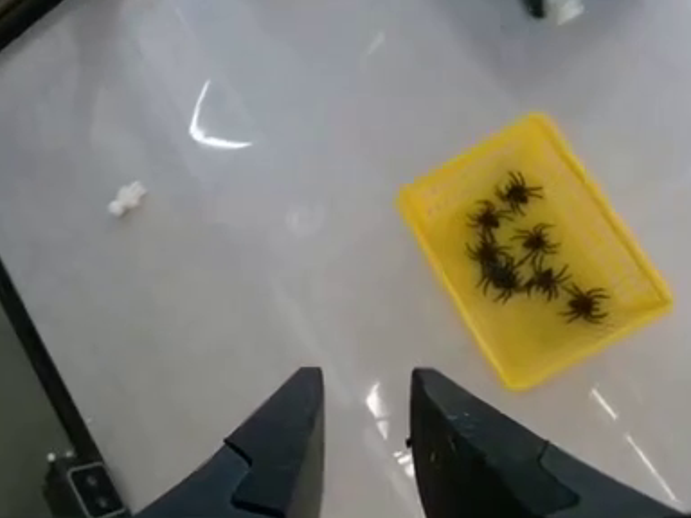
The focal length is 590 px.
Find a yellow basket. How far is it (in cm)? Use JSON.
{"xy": [533, 344], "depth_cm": 40.7}
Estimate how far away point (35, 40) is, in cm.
56.0
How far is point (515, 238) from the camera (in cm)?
42.3
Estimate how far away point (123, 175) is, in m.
0.511
